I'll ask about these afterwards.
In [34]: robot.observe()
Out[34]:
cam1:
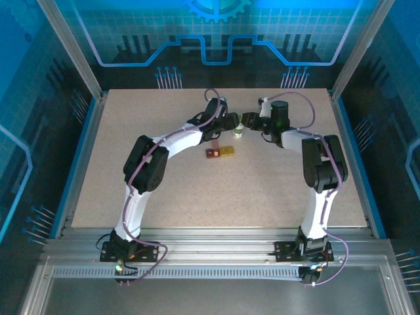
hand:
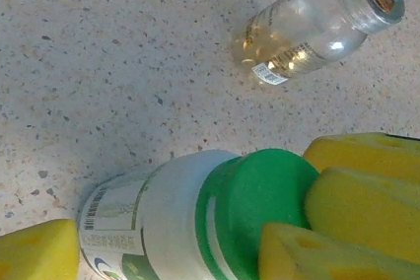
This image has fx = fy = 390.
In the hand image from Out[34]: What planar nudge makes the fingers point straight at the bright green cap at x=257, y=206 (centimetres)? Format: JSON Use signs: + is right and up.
{"right_cm": 2.4, "up_cm": 0.2}
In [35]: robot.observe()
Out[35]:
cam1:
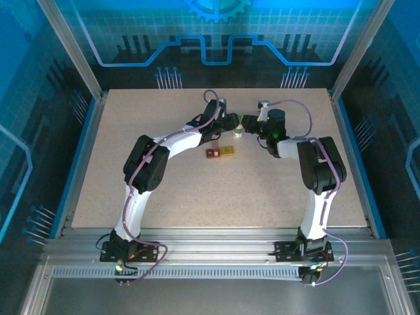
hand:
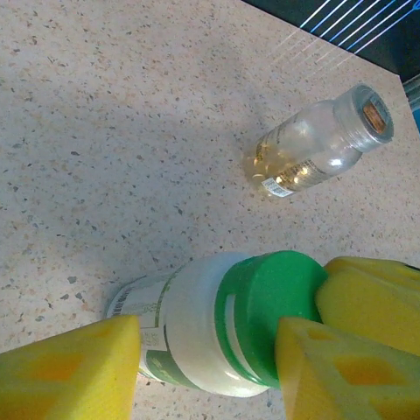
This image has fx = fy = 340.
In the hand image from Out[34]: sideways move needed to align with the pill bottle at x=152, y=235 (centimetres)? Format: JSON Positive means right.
{"right_cm": -0.5}
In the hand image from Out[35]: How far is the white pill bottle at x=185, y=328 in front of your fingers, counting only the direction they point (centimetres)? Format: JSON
{"answer_cm": 1.6}
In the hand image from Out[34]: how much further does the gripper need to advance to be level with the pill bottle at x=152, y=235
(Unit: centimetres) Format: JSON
{"answer_cm": 2.2}
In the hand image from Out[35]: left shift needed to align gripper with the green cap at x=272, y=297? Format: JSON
{"answer": false}
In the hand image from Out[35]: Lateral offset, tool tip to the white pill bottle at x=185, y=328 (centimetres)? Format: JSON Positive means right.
{"right_cm": -0.7}
